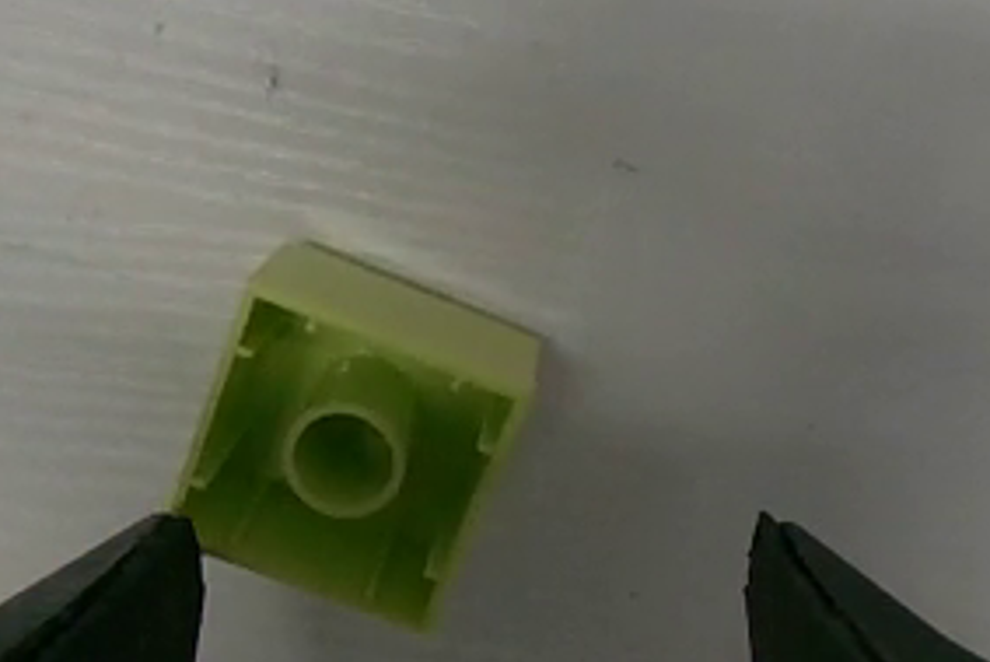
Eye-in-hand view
**How much jaw opening does the lime green lego require? Answer in cm. No need to be exact.**
3 cm

